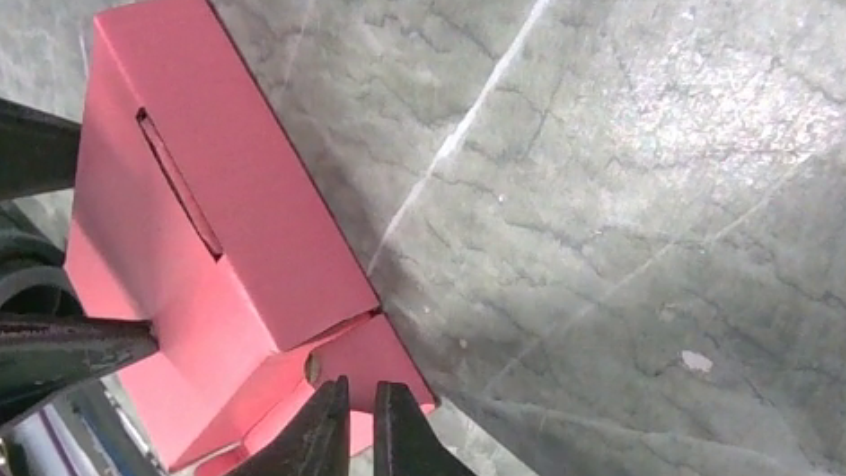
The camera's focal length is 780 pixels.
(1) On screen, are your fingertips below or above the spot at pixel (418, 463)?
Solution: Above.
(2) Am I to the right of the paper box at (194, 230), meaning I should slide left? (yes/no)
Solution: Yes.
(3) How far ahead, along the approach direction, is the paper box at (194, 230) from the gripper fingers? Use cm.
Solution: 3cm.
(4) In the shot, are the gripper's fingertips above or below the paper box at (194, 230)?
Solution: Below.
